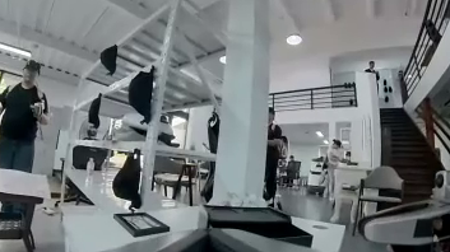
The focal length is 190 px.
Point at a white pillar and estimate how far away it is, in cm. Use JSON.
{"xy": [245, 93], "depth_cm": 110.1}
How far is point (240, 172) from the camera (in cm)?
103.5
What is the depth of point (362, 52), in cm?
494.6
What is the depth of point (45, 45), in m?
2.81
